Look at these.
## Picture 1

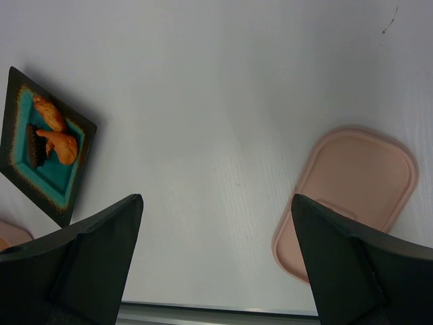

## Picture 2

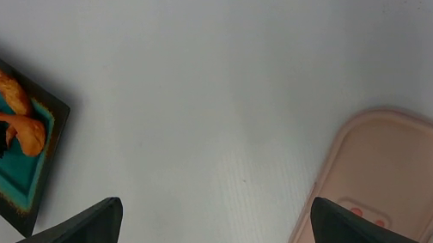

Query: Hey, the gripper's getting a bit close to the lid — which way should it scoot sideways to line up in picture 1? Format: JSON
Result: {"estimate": "right"}
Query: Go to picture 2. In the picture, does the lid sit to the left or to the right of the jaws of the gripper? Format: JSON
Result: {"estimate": "right"}
